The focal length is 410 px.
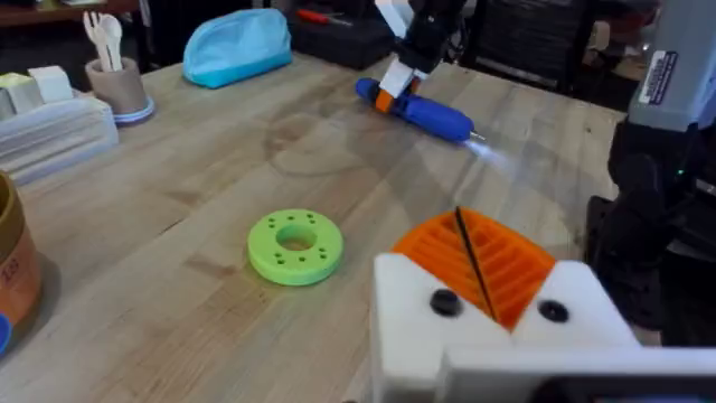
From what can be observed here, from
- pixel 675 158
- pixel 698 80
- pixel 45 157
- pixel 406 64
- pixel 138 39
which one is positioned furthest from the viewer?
pixel 138 39

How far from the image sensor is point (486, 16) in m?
1.656

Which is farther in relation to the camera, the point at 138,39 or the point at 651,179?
the point at 138,39

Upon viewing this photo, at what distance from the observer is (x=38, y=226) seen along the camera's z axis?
1.247ft

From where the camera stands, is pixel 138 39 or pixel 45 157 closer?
pixel 45 157

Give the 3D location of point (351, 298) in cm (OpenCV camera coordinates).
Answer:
(-0.3, 8.2, 36.0)

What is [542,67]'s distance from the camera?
163.7 cm

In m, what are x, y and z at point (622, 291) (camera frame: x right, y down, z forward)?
(0.260, 0.083, 0.395)

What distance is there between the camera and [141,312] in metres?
0.322

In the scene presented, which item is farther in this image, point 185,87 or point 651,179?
point 185,87

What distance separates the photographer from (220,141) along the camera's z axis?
0.539 m

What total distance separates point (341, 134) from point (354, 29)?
34.0 centimetres

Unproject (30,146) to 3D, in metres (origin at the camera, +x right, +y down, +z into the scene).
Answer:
(-0.348, -0.064, 0.437)

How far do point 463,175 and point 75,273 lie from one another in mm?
445

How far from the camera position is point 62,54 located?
2.223 m

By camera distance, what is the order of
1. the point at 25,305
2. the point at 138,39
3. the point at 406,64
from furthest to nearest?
the point at 138,39 > the point at 406,64 > the point at 25,305

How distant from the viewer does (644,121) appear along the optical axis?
376mm

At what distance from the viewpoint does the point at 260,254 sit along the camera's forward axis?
14.27 inches

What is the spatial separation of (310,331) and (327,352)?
2.2 centimetres

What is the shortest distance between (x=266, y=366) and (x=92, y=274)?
0.175 meters

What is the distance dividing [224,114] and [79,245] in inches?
11.49

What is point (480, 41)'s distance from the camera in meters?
1.718

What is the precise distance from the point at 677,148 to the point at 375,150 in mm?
333
